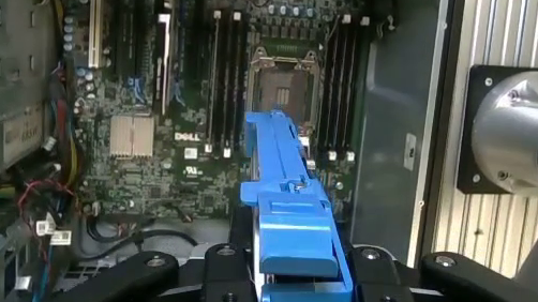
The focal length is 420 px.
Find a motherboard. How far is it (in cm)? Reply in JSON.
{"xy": [183, 43], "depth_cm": 43.6}
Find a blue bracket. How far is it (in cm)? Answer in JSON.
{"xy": [297, 230], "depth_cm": 10.2}
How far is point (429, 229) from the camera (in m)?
0.332
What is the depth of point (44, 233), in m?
0.392
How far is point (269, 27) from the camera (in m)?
0.439
